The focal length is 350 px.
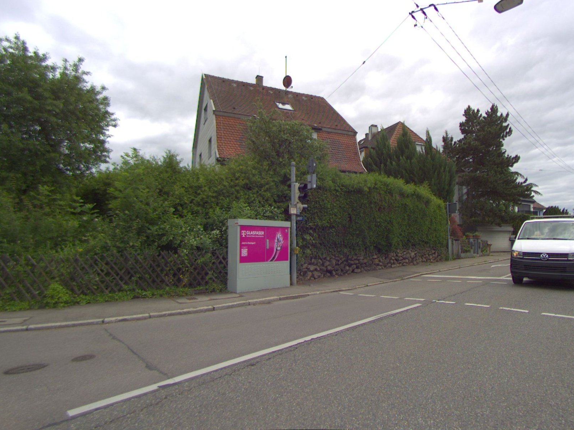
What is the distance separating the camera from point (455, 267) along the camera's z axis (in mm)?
14776

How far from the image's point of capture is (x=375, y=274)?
1279cm

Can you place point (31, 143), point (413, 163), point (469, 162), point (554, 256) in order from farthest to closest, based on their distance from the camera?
point (469, 162)
point (413, 163)
point (31, 143)
point (554, 256)

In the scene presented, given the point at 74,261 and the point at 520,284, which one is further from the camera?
the point at 520,284

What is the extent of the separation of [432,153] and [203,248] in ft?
59.3

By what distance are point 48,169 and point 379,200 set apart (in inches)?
450

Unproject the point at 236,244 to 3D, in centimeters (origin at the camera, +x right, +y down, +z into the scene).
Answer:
(-133, 77, 956)

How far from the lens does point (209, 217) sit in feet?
34.8

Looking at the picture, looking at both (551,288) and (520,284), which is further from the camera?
(520,284)

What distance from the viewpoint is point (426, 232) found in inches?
722

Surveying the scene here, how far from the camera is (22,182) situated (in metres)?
10.7

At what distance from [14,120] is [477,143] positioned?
29.5 metres

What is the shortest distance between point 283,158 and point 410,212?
7.72 meters

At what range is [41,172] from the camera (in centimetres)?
1171

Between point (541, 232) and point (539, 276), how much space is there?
137cm

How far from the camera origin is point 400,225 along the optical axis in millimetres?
16216

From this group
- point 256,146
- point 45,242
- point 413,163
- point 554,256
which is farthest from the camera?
point 413,163

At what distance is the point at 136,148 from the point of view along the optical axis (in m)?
12.4

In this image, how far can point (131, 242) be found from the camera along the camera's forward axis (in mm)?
9299

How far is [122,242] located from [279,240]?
4123 mm

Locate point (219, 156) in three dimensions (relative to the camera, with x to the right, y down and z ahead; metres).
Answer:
(-3.41, -2.90, 18.34)

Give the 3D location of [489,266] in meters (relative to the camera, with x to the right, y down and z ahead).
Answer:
(8.87, 2.14, 14.89)

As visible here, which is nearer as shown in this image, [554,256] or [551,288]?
[551,288]
